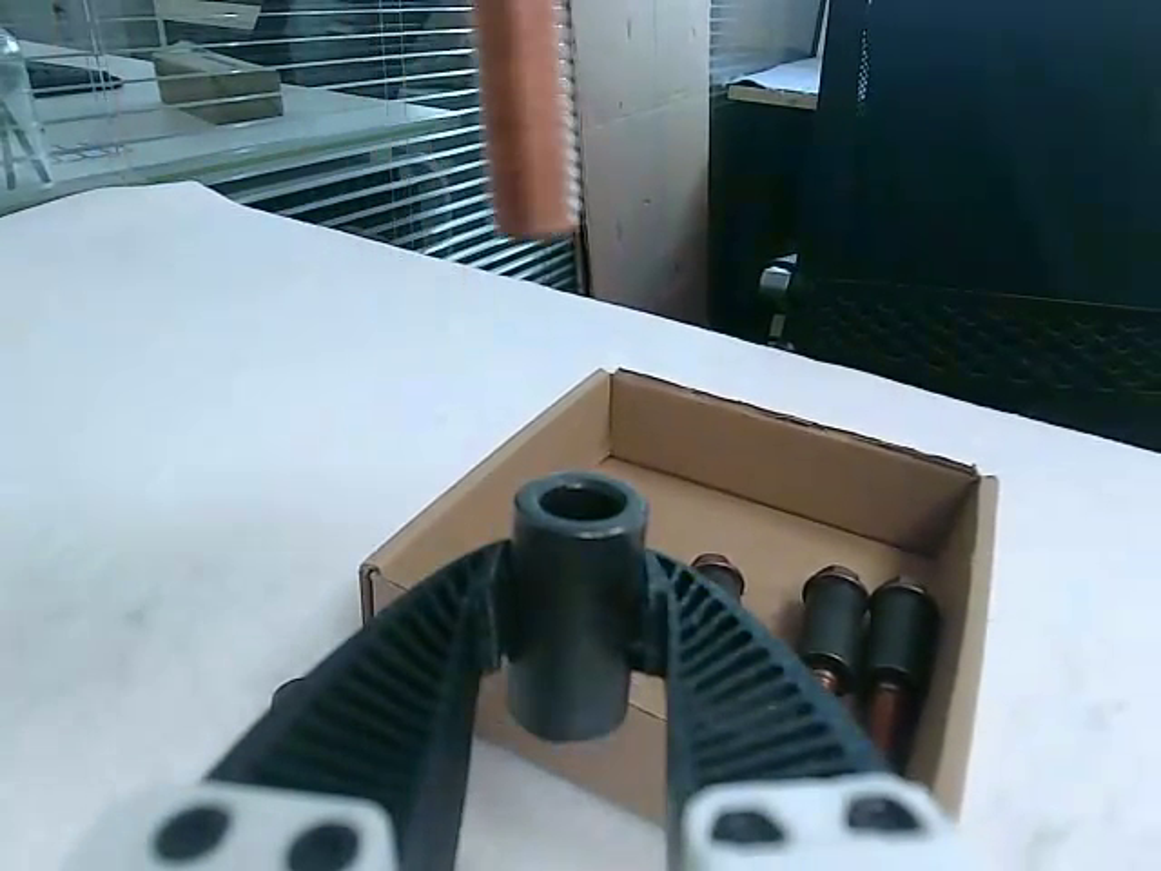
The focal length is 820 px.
The camera sees the cardboard box at a depth of 31.4 centimeters.
The camera sees the sleeve at a depth of 11.2 centimeters.
The sleeve measures 1.9 centimeters across.
A ruler laid along the sleeve would read about 4.1 centimeters.
